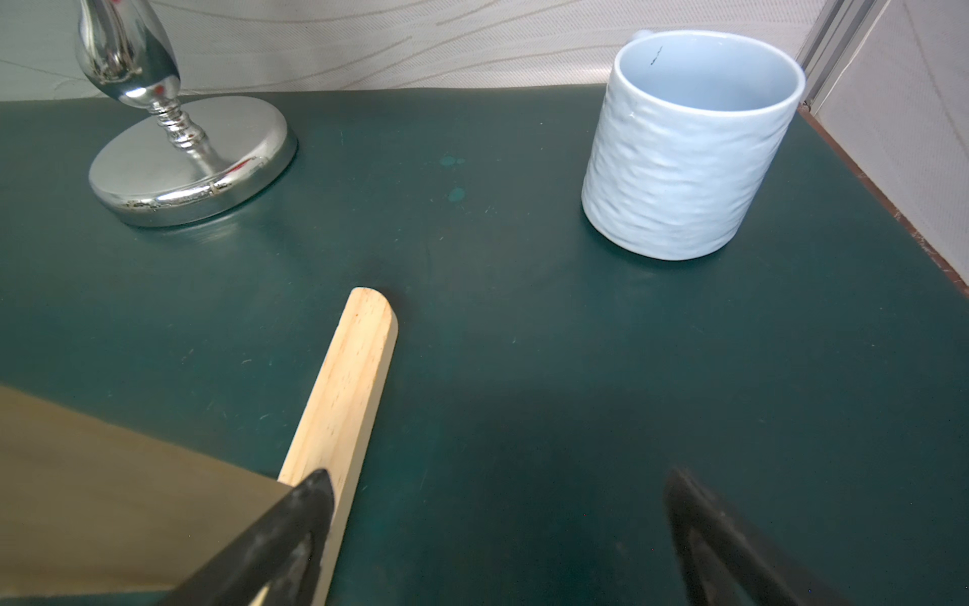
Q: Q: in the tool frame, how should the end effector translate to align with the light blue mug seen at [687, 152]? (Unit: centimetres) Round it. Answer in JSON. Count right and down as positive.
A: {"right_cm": 10, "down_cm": -7}
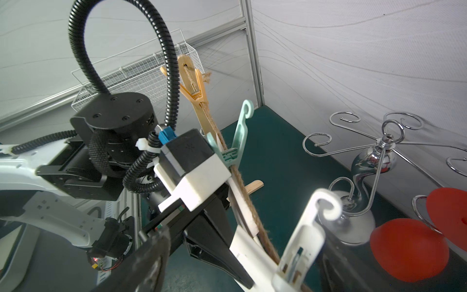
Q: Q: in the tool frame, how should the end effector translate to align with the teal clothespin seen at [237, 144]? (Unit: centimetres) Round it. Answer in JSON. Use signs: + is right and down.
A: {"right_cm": 0, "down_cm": -2}
